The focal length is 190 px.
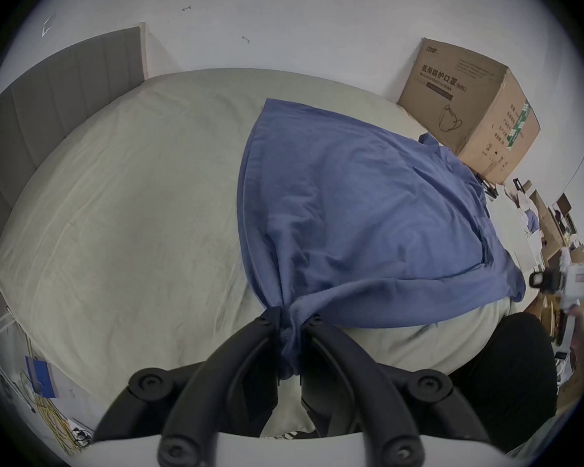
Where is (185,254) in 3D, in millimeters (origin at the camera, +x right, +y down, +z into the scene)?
(-103, 21, 165)

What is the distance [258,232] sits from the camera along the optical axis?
0.576 feet

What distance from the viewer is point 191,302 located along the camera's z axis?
5.65 inches

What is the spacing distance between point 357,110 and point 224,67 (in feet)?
2.472

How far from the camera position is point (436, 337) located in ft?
0.510

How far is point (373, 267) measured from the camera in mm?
172

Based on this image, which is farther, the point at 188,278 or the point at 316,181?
the point at 316,181

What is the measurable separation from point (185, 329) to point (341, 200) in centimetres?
20.9

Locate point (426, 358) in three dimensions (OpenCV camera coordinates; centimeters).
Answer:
(14.9, 14.1, 14.3)

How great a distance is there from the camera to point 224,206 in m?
0.201

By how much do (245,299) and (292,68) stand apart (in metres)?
1.072

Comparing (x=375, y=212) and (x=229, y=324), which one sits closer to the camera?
(x=229, y=324)

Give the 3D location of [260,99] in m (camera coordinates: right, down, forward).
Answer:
(-0.081, -0.343, 0.396)

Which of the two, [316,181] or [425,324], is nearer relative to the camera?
[425,324]

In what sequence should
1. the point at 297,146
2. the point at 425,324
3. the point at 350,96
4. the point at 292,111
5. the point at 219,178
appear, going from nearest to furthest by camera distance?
the point at 425,324, the point at 219,178, the point at 297,146, the point at 292,111, the point at 350,96

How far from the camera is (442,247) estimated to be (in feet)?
0.671

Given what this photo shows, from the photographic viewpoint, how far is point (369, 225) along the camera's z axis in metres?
0.199

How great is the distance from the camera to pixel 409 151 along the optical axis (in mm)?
316

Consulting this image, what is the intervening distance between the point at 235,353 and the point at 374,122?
0.589m

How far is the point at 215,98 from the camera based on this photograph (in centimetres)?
37.6

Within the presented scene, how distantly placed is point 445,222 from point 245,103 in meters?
0.477

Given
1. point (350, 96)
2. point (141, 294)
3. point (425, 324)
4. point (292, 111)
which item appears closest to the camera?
point (141, 294)

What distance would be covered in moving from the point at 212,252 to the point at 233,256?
2.2 centimetres
